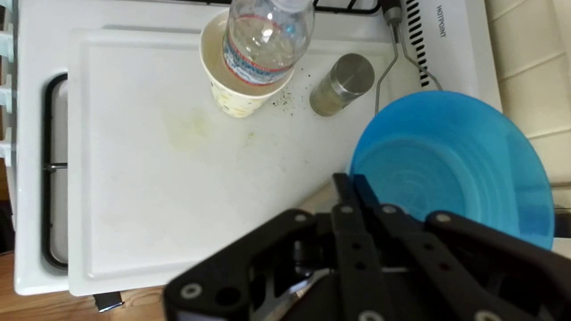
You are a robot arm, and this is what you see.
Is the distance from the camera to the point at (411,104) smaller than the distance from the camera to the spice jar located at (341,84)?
yep
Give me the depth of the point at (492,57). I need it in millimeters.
approx. 425 millimeters
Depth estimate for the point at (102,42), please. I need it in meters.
approx. 0.369 meters
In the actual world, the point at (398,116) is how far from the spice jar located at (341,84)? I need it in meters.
approx. 0.145 meters
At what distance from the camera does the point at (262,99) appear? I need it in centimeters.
approx. 29.6 centimeters
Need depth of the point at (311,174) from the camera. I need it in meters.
approx. 0.403 meters
